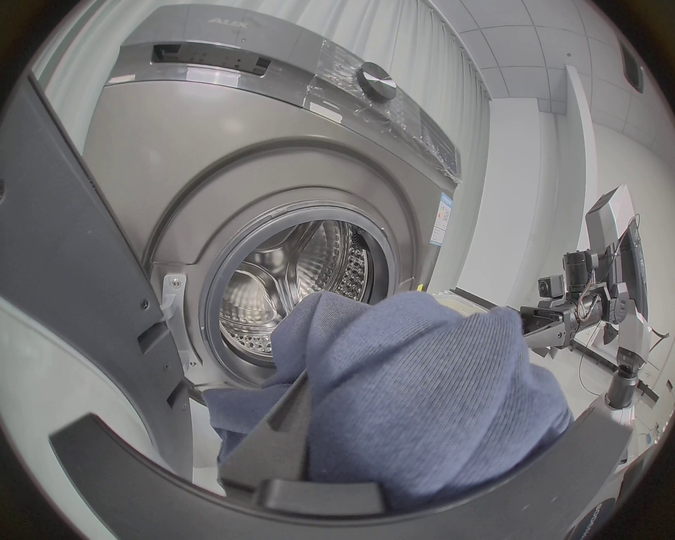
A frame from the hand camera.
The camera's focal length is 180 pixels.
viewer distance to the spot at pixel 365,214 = 25 centimetres
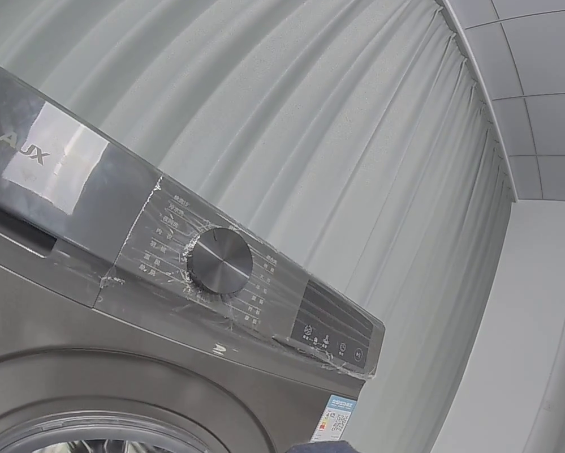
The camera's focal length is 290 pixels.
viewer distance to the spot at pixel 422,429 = 159 centimetres
